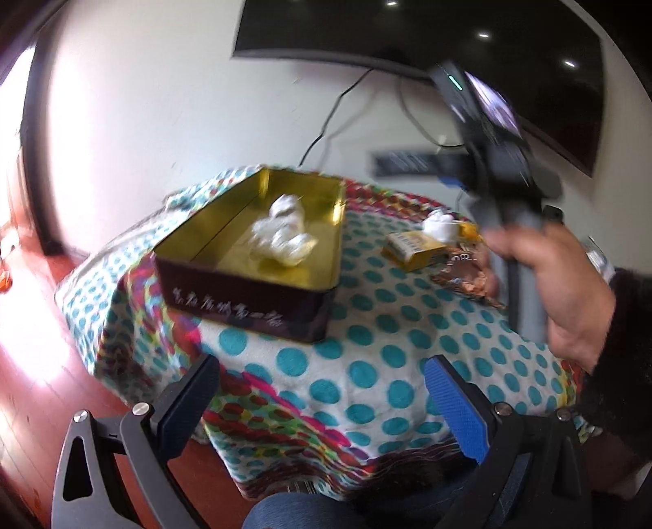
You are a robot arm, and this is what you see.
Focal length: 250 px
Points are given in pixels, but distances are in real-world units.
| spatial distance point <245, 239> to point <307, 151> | 14.6 in. |
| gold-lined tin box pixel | <248, 289> |
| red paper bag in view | No. |
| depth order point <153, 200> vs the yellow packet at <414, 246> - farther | Point <153, 200>. |
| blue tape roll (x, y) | Blue tape roll not visible. |
